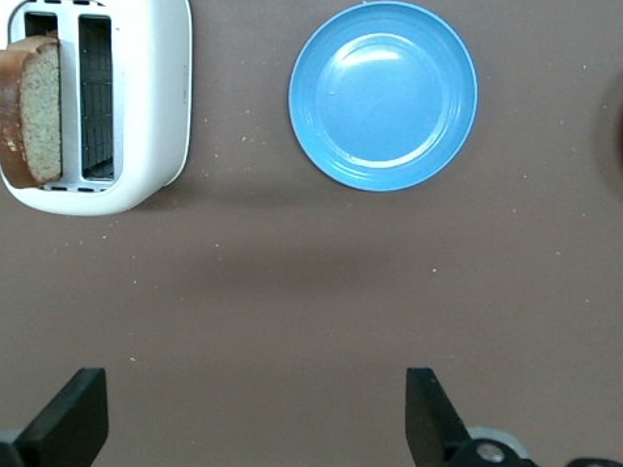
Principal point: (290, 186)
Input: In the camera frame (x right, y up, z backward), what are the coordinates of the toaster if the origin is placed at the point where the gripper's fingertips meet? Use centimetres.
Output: (-12.0, 19.4, -22.0)
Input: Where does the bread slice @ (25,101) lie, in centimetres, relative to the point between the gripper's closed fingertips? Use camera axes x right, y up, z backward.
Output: (-16.7, 11.9, -17.4)
